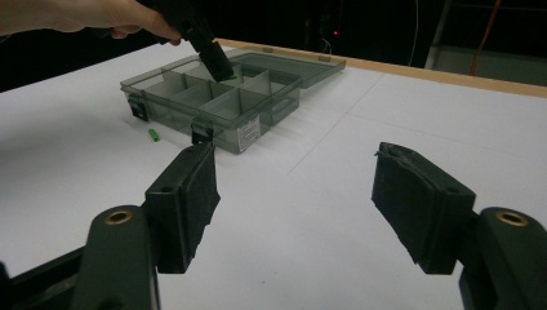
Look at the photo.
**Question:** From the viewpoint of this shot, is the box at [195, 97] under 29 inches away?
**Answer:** Yes

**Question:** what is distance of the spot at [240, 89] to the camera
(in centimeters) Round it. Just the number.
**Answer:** 32

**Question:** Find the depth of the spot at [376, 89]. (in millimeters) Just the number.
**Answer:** 399

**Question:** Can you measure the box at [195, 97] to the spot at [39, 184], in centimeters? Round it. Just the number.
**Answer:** 18

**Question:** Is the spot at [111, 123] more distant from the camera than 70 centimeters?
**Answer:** No

